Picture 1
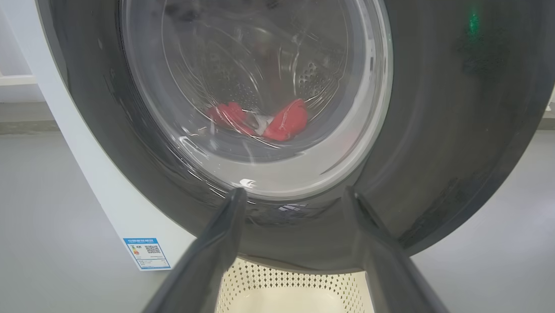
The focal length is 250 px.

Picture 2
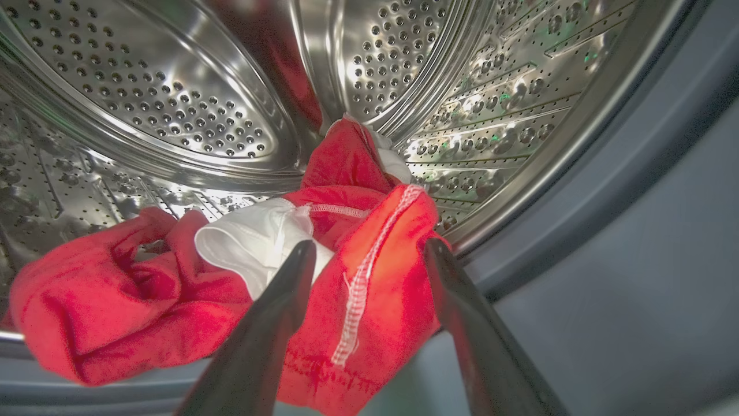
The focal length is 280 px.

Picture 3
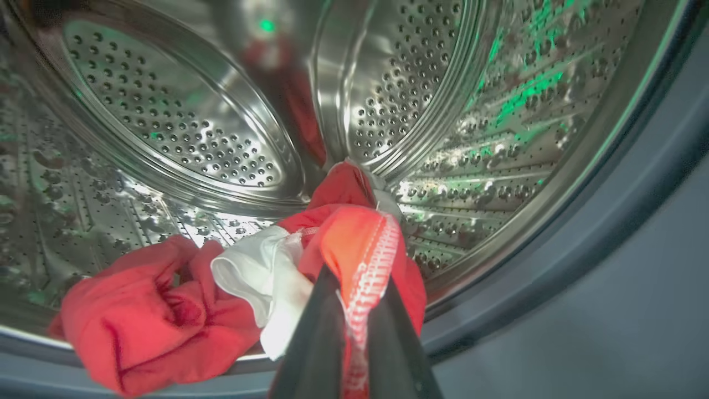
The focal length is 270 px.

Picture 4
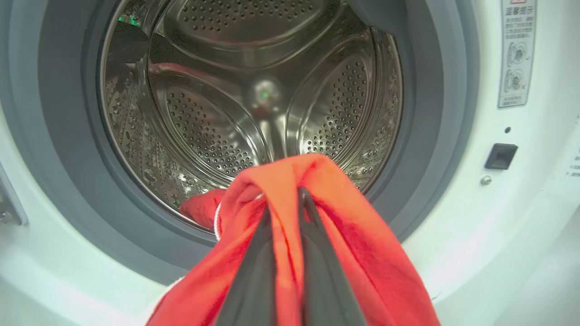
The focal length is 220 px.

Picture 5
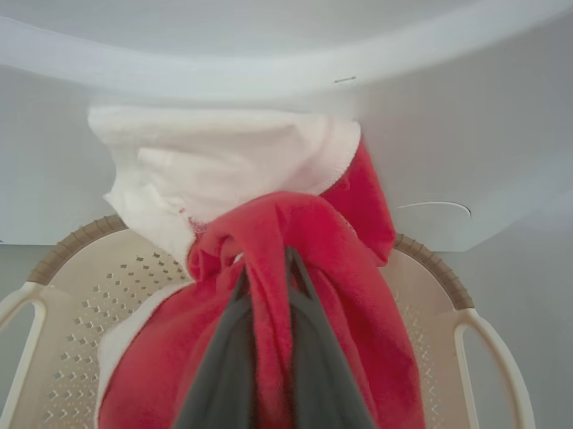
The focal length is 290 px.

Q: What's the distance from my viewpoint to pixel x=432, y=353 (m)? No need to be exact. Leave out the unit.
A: 0.20
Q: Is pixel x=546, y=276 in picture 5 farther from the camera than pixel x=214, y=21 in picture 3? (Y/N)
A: Y
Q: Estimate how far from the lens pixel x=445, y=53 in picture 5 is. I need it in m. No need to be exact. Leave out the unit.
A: 0.13
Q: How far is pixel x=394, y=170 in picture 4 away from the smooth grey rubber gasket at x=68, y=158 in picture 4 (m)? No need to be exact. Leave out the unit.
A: 0.27
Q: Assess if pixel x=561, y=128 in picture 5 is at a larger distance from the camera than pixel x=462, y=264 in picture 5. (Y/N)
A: N
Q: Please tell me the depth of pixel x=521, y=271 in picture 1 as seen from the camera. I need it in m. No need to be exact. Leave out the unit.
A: 0.55
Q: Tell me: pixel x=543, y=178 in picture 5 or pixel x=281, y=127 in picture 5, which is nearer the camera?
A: pixel x=281, y=127 in picture 5
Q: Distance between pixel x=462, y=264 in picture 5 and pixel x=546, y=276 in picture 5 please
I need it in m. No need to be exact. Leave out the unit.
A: 0.13
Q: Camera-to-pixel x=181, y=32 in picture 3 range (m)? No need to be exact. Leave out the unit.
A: 0.29
